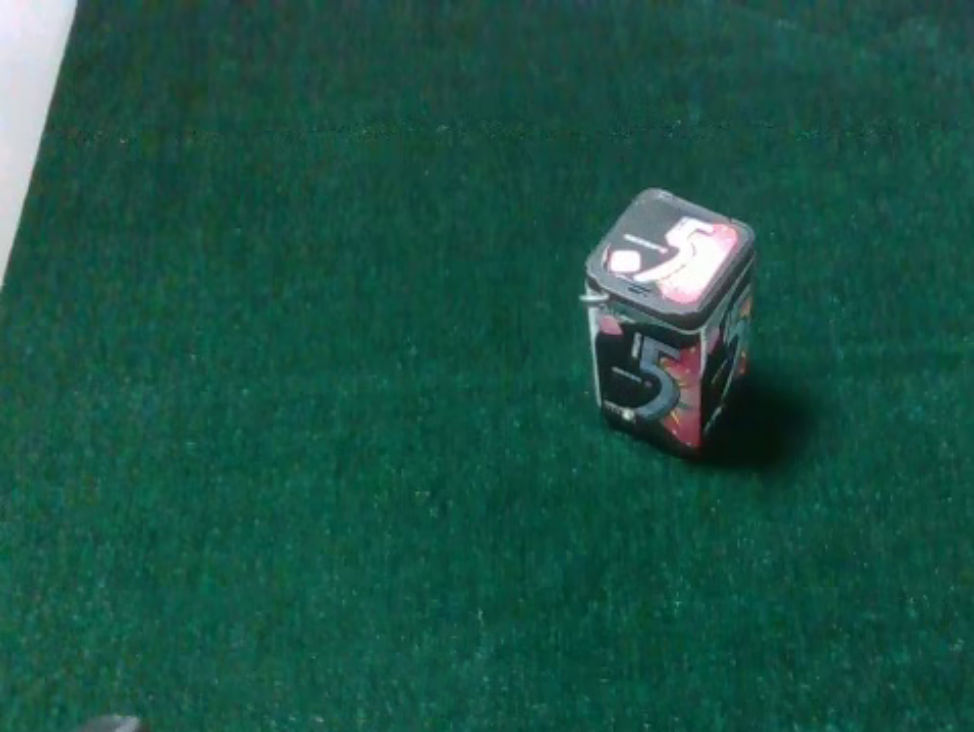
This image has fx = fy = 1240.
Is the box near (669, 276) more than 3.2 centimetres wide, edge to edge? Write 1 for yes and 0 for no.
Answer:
1
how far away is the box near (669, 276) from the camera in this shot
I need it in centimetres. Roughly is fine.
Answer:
38 centimetres
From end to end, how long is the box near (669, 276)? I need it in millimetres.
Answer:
84 millimetres
